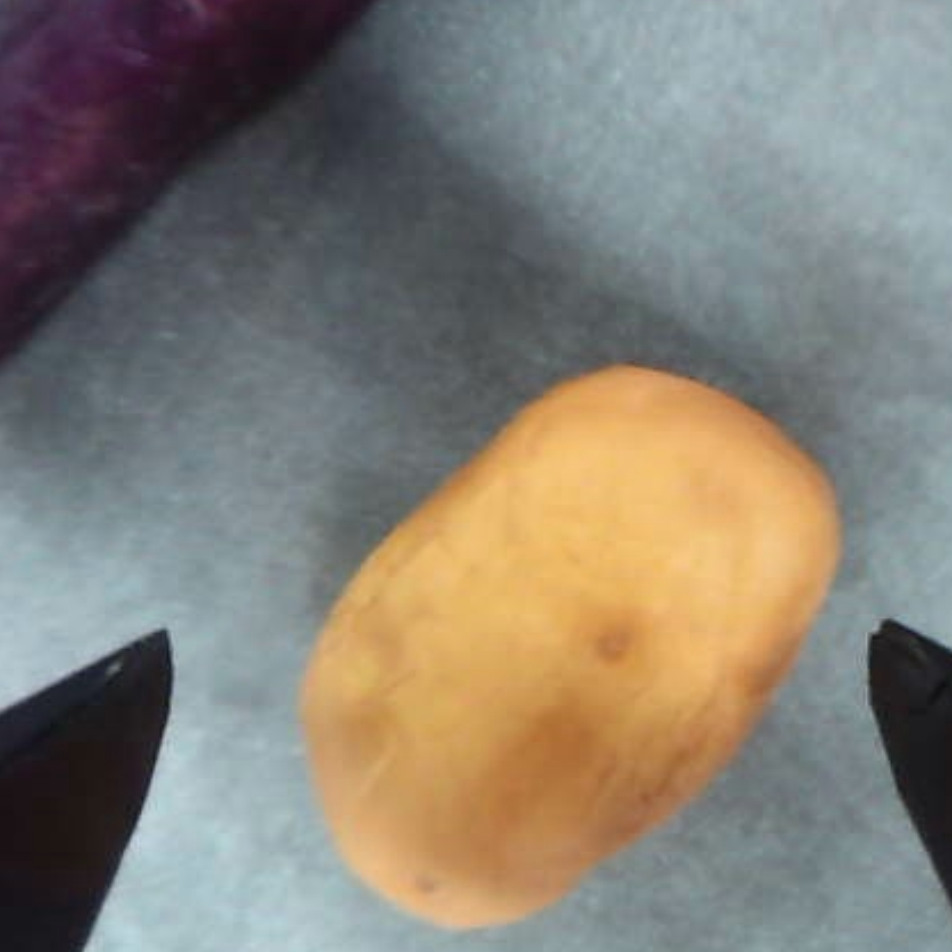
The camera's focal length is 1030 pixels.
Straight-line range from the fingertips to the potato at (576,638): 0.7 cm.
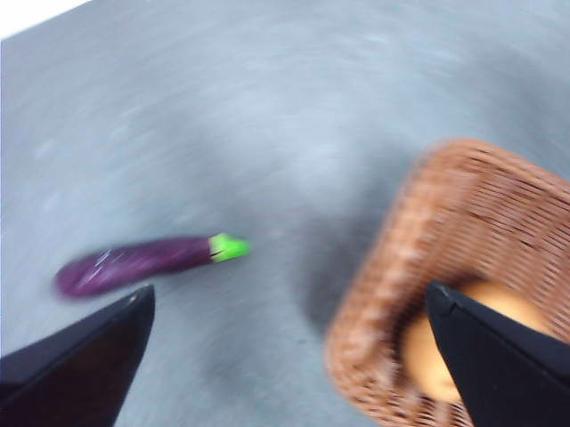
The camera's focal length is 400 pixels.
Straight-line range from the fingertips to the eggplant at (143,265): 26.8 cm.
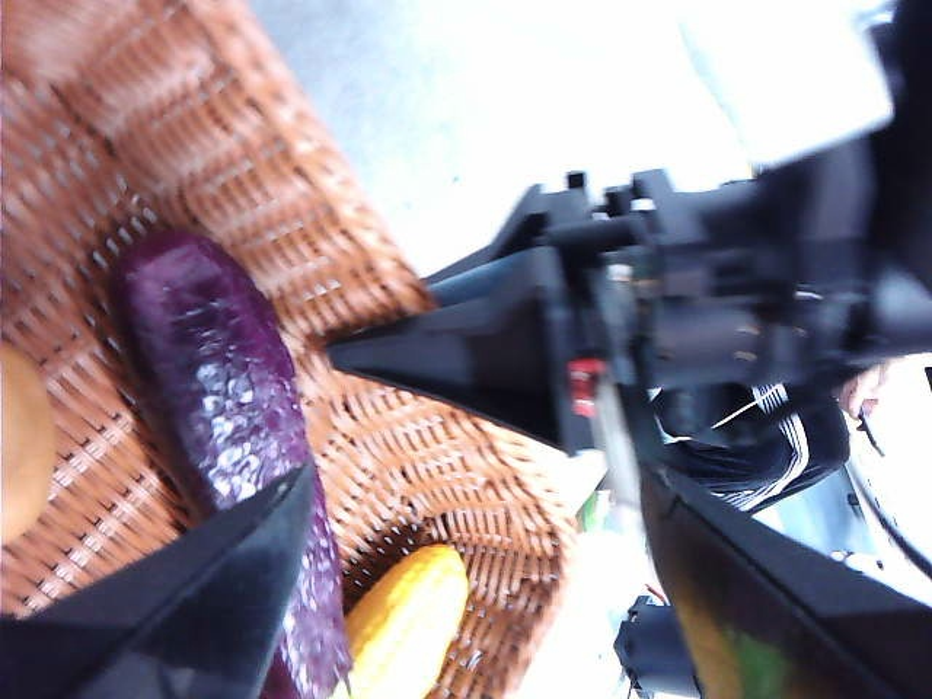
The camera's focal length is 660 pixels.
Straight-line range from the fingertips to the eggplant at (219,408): 10.4 cm.
